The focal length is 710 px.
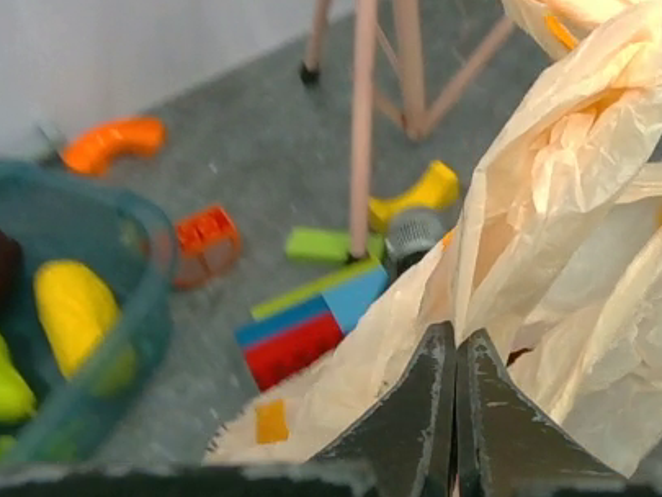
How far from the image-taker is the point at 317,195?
0.62m

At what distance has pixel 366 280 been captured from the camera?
505 mm

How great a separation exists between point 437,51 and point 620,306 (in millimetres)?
566

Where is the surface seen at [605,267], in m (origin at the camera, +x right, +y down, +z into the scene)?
(0.092, 0.006, 0.226)

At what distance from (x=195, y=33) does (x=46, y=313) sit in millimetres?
337

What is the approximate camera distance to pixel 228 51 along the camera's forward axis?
0.76 metres

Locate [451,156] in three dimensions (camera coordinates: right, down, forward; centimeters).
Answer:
(10.9, -8.2, 62.4)

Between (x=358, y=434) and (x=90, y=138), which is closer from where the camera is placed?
(x=358, y=434)

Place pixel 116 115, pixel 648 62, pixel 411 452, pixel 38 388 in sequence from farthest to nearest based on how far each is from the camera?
pixel 116 115, pixel 38 388, pixel 648 62, pixel 411 452

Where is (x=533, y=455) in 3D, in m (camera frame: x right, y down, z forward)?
(0.023, 0.024, 0.079)

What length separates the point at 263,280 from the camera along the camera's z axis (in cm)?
56.4

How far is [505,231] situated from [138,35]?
24.20 inches

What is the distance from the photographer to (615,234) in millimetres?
228

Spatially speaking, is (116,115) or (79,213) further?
(116,115)

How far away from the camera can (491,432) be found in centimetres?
8.7

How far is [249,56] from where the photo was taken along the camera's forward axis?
2.540ft

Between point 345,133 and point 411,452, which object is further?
point 345,133

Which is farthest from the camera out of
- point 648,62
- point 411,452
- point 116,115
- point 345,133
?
point 116,115

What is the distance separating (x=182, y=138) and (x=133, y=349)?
0.26 meters

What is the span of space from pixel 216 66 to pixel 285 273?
0.973 feet

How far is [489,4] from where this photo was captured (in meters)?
0.78

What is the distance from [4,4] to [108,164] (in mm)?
148

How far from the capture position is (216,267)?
1.859 ft
